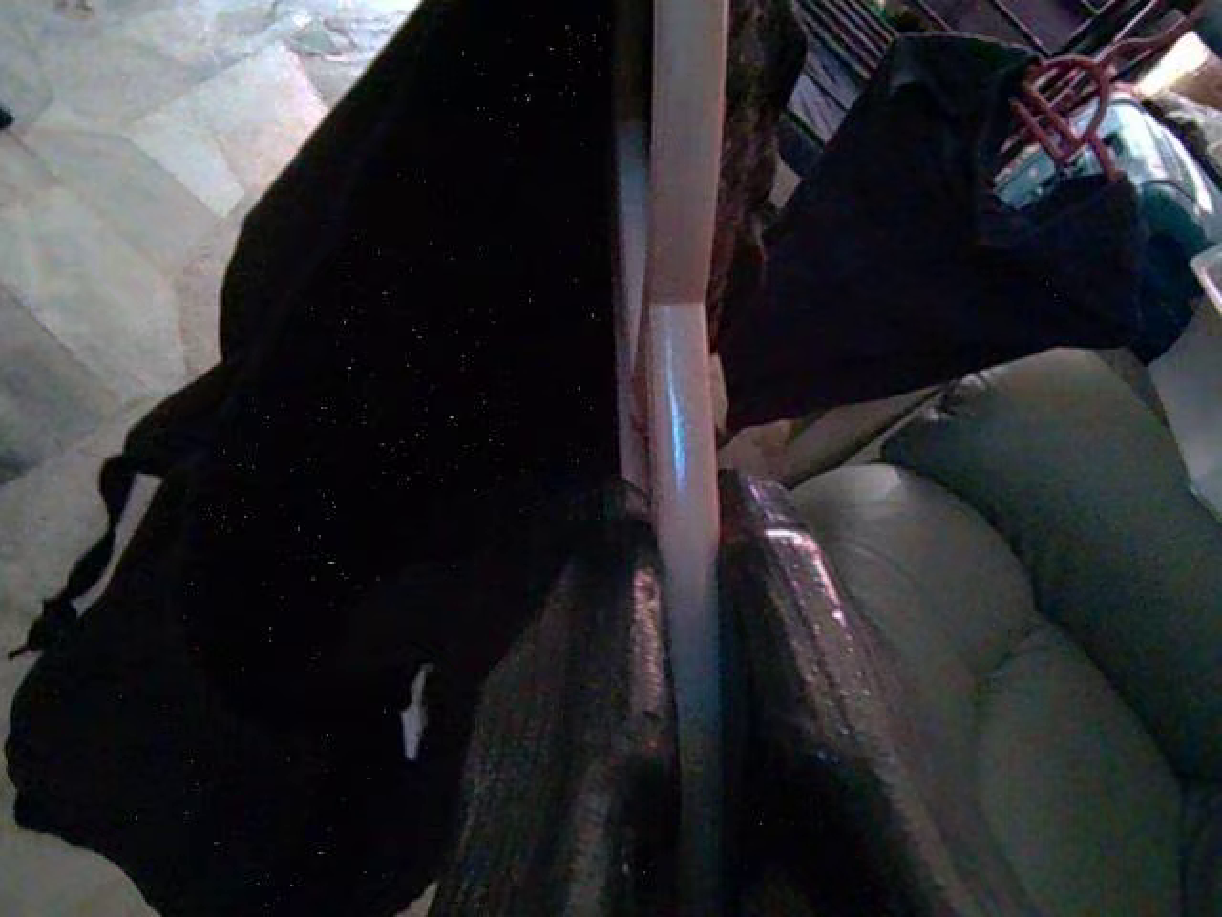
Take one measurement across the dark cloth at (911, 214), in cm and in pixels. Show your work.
Real size: about 25.7 cm
Opposite edges: (880, 69), (947, 377)
Apparent size = sqrt((947 - 880)^2 + (377 - 69)^2) = 315 px
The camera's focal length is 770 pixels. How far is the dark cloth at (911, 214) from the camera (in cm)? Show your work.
Depth = focal length * real size / apparent size = 770 * 25.7 / 315 = 62.8 cm
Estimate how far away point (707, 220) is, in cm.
8.5
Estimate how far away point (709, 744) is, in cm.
7.0
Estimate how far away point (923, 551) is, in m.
0.646
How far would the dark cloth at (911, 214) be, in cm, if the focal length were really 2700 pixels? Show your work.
Depth = focal length * real size / apparent size = 2700 * 25.7 / 315 = 220.3 cm
